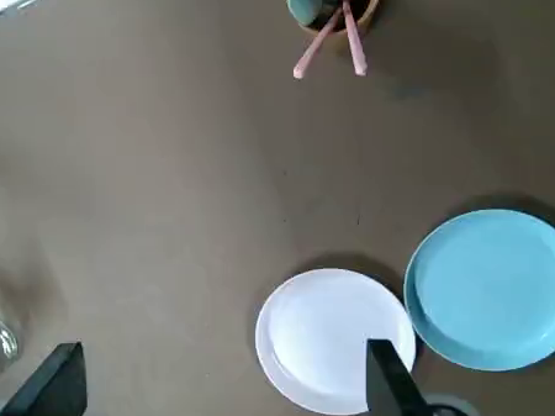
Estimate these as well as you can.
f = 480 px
Input: How far must the end effector move forward until its tips are level with the white plate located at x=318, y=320? In centimetres, please. Just the number.
Output: 40
Input: what's the side-to-side gap from the fingers to the white plate
In centimetres, please.
Output: 8 right
